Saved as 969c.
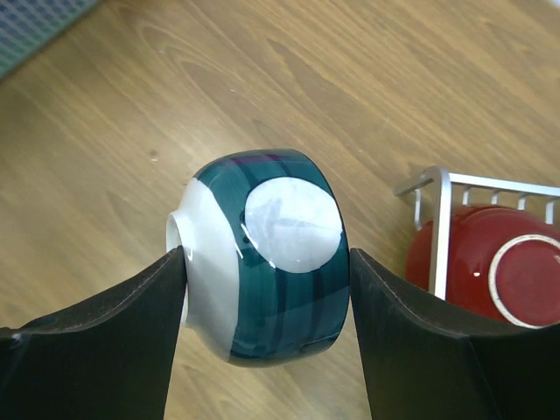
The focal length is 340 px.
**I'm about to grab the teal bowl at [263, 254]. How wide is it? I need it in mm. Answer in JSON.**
{"answer_mm": 69}

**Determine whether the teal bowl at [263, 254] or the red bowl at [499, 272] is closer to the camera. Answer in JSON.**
{"answer": "teal bowl"}

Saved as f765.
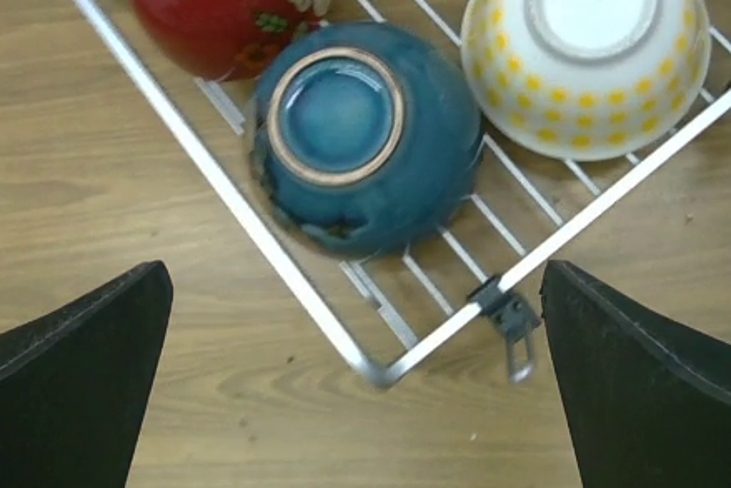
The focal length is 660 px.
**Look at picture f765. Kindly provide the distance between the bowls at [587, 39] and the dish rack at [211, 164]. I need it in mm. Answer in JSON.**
{"answer_mm": 178}

